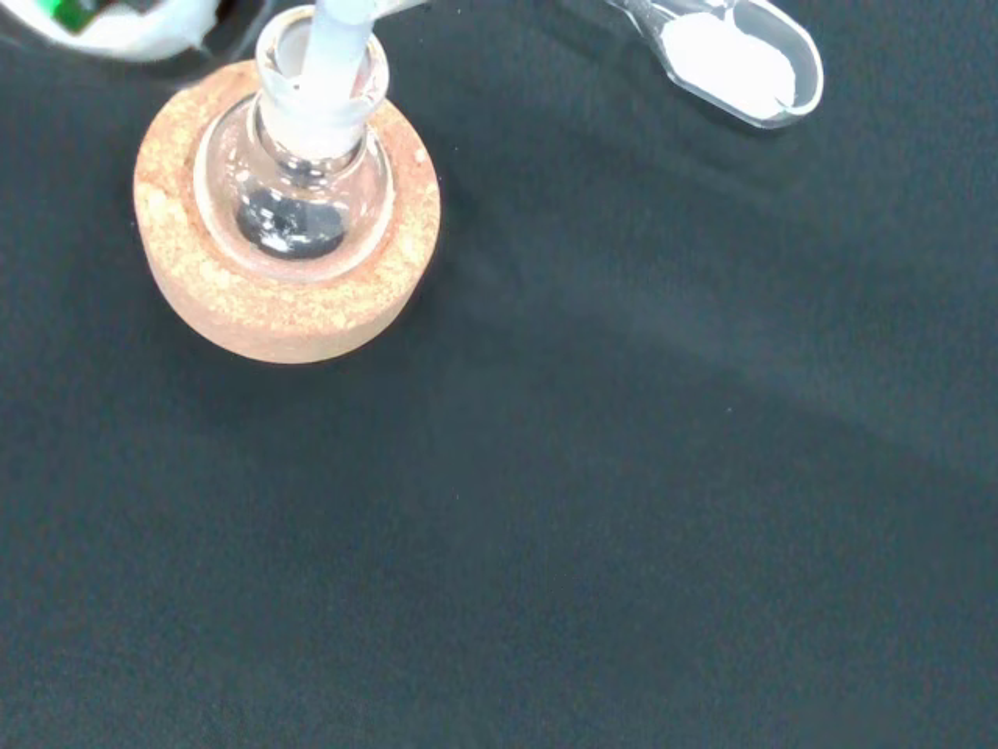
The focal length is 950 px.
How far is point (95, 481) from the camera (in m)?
0.248
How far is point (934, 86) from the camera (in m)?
0.357
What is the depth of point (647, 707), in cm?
27.4
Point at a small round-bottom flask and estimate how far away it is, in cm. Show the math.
Position in the image: (292, 172)
Opposite edges: (225, 113), (393, 192)
Size in pixels = √((393 - 225)² + (192 - 113)²) = 186 px
Physical size ≈ 4.5 cm
Depth = focal length × physical size / size in pixels = 950 × 4.5 / 186 = 23.0 cm
